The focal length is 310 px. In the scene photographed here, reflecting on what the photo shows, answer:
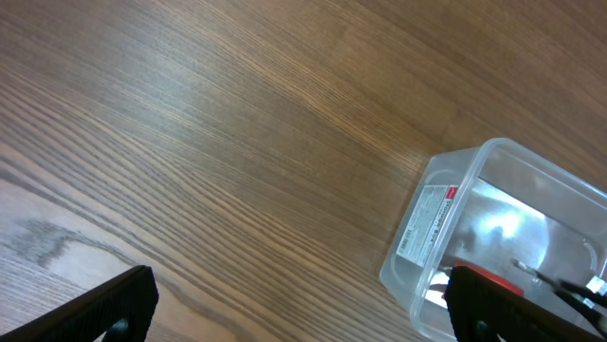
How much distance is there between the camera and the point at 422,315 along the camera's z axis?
0.26 metres

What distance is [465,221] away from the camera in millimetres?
366

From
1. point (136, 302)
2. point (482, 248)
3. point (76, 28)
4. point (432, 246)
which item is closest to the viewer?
point (136, 302)

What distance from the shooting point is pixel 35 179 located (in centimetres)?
29.1

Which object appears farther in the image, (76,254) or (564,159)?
(564,159)

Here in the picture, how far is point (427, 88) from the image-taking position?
0.36 meters

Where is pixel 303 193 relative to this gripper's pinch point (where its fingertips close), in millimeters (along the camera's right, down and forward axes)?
(0, -11, 238)

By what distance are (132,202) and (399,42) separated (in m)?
0.34

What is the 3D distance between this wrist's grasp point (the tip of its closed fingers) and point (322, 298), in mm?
267

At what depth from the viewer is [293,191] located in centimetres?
33.2

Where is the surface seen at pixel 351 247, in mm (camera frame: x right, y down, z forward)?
(53, 84, 343)

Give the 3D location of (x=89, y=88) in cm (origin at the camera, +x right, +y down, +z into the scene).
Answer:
(-20.9, -8.1, 29.8)

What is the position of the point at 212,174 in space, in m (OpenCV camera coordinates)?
(-0.094, 0.003, 0.318)

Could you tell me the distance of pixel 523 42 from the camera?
1.242 feet

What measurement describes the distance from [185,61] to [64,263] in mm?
231

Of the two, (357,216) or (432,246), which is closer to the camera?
(432,246)

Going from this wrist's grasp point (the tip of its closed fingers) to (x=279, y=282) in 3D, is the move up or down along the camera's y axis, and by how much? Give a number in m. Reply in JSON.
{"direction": "down", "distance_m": 0.085}

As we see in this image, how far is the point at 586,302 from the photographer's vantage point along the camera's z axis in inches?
10.56

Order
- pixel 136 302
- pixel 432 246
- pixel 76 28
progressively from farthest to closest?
pixel 76 28
pixel 432 246
pixel 136 302

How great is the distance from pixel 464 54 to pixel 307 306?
0.34 meters

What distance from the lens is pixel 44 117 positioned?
29.2 cm

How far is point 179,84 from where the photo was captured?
311 millimetres

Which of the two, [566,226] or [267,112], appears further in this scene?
[566,226]

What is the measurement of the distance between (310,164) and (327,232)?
0.250 feet

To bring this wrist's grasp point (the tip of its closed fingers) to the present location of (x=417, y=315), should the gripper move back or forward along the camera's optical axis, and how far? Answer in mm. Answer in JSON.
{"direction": "forward", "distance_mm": 159}

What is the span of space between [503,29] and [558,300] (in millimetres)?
349

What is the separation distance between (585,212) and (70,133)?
60.9cm
